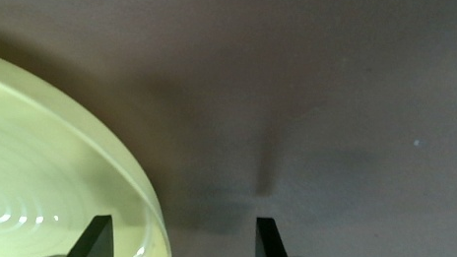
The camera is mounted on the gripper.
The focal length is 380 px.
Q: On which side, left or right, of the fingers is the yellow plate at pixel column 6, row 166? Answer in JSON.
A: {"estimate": "left"}
